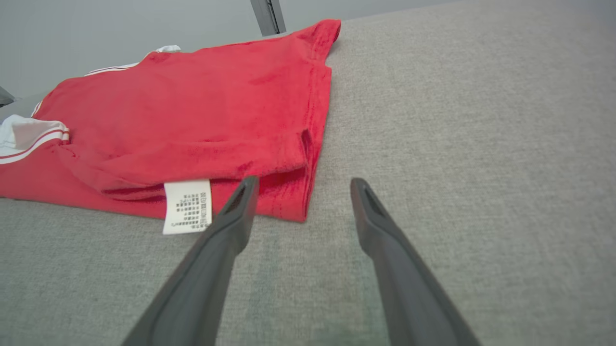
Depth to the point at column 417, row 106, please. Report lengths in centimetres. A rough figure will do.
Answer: 17 cm
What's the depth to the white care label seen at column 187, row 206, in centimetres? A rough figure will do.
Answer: 14 cm
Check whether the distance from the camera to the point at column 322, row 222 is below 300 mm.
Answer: yes
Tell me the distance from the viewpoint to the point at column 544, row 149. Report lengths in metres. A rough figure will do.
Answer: 0.13 m
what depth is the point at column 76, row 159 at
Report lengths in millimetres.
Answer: 184 mm
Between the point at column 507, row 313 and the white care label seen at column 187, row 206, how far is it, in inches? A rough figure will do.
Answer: 7 in
